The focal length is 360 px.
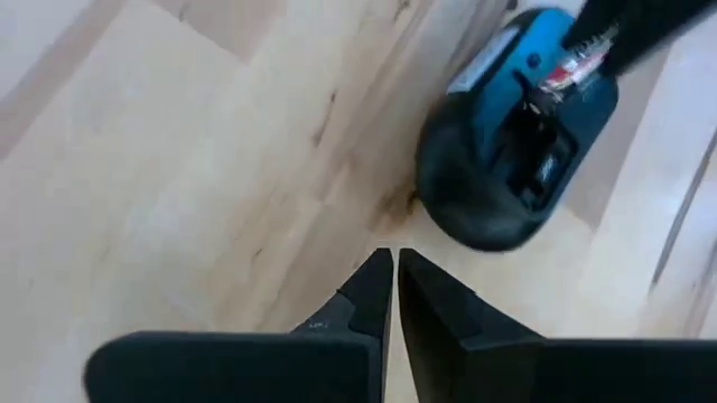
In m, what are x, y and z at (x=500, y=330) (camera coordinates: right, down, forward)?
(0.023, 0.021, 0.061)

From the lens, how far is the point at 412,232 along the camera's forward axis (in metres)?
0.15

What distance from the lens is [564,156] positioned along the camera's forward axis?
13.0 centimetres

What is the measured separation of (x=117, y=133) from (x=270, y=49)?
0.06 meters

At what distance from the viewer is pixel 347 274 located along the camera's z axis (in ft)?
0.46

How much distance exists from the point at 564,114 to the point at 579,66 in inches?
0.97

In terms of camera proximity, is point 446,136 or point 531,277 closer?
point 446,136

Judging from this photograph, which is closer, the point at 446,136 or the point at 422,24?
the point at 446,136

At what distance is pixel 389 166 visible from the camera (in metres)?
0.15

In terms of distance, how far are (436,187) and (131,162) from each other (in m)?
0.10

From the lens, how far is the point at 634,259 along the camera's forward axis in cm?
17.8

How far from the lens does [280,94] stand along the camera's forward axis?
137 mm

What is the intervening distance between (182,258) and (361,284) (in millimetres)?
75

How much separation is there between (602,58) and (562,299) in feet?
0.35

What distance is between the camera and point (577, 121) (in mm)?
131

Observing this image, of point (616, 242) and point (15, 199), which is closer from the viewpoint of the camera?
point (15, 199)

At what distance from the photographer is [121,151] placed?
121mm

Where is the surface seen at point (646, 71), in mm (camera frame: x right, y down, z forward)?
(150, -70, 189)

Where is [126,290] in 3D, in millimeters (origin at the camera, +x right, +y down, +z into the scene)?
(-78, 28, 118)

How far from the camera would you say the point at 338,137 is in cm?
14.2

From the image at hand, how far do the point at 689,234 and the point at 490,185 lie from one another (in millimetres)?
151
